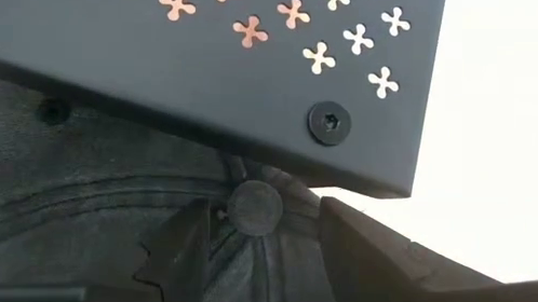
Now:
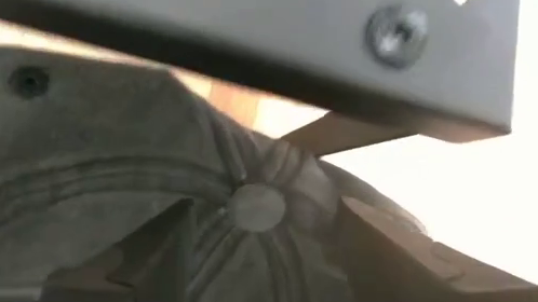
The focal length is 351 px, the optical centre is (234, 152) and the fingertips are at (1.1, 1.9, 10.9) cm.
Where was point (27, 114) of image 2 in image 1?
[52, 138]
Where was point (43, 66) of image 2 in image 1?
[65, 98]
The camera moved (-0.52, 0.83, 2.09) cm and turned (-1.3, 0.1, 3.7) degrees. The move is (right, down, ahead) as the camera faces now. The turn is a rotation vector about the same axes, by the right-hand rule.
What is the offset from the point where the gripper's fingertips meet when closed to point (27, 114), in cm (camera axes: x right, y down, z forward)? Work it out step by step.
Same point in image 1: (52, 138)
Lens distortion: small
With the camera's turn undone = (52, 138) rotated by (1.3, -0.1, -3.7) degrees = (50, 142)
Parallax in y = 142 - 114 = 28 px
Pixels from centre = 142 - 152 = -10 px
Depth = (focal length * move down - pixels from centre * move ahead) / parallax = (351 * 0.83 - (-10) * 2.09) / 28 = (291.33 - (-20.9)) / 28 = 312.23 / 28 = 11.2 cm
Right of the camera = (x - centre x) * depth / focal length = (27 - 234) * 11.2 / 351 = -6.6 cm
Down from the camera = (y - centre y) * depth / focal length = (114 - 152) * 11.2 / 351 = -1.2 cm
From the fingertips = (right, down, depth) - fingertips = (-6.6, -1.2, 11.2) - (1.1, 1.9, 10.9) = (-7.7, -3.1, 0.3) cm
Between the fingers? no
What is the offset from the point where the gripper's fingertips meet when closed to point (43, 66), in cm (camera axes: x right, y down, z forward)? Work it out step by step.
Same point in image 1: (65, 98)
Lens distortion: small
With the camera's turn undone = (65, 98) rotated by (1.3, -0.1, -3.7) degrees = (60, 101)
Parallax in y = 101 - 66 = 35 px
Pixels from centre = 101 - 152 = -51 px
Depth = (focal length * move down - pixels from centre * move ahead) / parallax = (351 * 0.83 - (-51) * 2.09) / 35 = (291.33 - (-106.59)) / 35 = 397.92 / 35 = 11.4 cm
Right of the camera = (x - centre x) * depth / focal length = (43 - 234) * 11.4 / 351 = -6.2 cm
Down from the camera = (y - centre y) * depth / focal length = (66 - 152) * 11.4 / 351 = -2.8 cm
From the fingertips = (right, down, depth) - fingertips = (-6.2, -2.8, 11.4) - (1.1, 1.9, 10.9) = (-7.3, -4.7, 0.5) cm
Between the fingers? no
